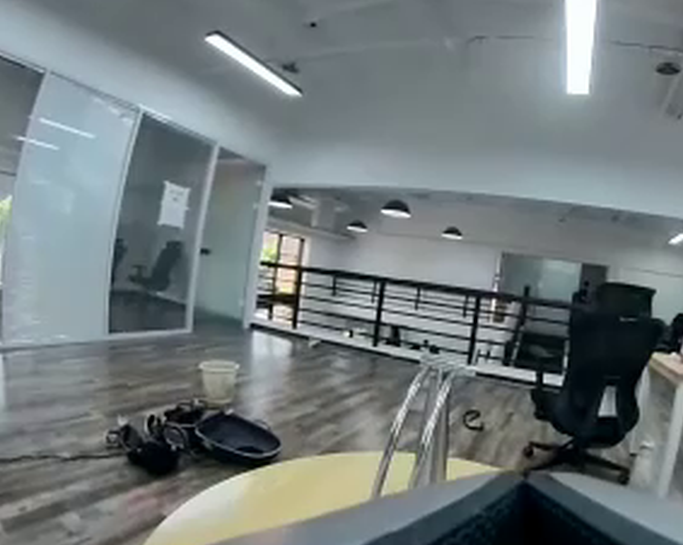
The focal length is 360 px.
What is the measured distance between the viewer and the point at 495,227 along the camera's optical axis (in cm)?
499.9

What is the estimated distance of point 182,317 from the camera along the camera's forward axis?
16.288ft

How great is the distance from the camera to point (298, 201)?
6277 millimetres

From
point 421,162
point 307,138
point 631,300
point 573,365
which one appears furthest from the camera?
point 307,138

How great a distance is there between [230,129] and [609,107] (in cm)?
474.0

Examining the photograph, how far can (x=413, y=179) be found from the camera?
175.05 inches

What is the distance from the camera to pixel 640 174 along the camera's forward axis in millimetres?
2894

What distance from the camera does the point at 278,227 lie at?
6.283 metres

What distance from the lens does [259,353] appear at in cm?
430.3

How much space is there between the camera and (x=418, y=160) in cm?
442.2

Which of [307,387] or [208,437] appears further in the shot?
[307,387]

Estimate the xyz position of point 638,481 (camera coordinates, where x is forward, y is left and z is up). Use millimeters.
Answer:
(1432, -1587, -1275)

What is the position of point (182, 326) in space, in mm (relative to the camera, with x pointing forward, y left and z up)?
(4952, 2043, -652)

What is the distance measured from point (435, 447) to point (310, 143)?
5503 millimetres

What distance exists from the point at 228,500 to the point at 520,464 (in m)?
1.957

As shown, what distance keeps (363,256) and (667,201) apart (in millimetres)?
4591

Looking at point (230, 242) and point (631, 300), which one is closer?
point (631, 300)
